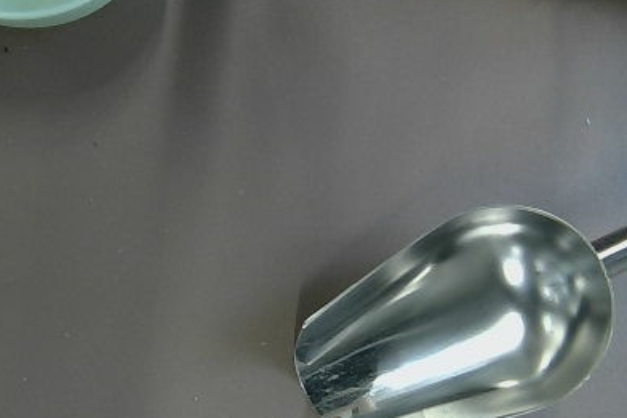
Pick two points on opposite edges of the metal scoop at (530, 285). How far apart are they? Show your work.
Real span ≈ 9.0 cm
Endpoints: (508, 206), (562, 394)
Apparent span = √((562 − 508)² + (394 − 206)²) = 196 px
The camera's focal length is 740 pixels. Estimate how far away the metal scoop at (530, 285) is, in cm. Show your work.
Distance = focal length × real span ÷ apparent span = 740 × 9.0 ÷ 196 = 34.0 cm
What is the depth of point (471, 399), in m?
0.353
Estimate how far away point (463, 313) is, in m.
0.354
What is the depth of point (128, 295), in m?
0.371
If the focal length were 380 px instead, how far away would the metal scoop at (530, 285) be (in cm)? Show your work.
Distance = focal length × real span ÷ apparent span = 380 × 9.0 ÷ 196 = 17.4 cm
